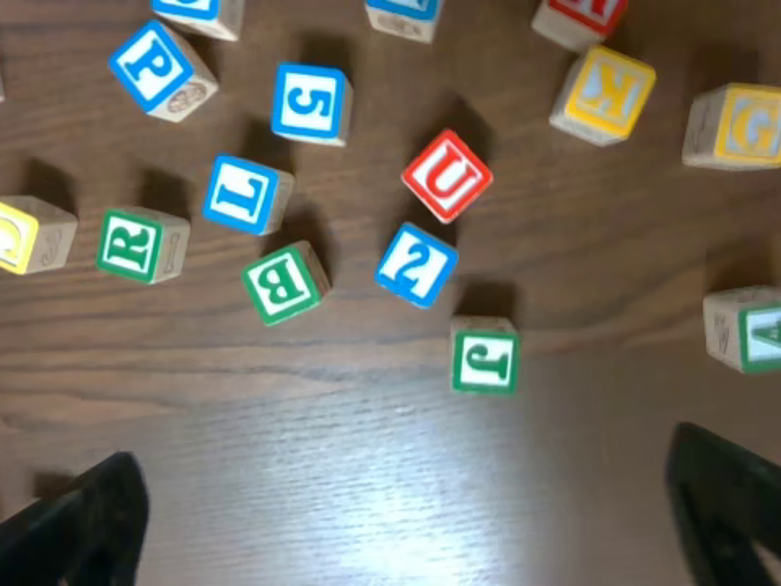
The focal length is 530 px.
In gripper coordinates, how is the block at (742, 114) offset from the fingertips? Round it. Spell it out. right: fifteen centimetres / up: five centimetres / forward: sixteen centimetres
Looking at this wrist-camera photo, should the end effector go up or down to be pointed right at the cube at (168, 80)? up
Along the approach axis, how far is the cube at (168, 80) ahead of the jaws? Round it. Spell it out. eighteen centimetres
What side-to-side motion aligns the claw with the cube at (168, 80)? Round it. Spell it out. left: ten centimetres
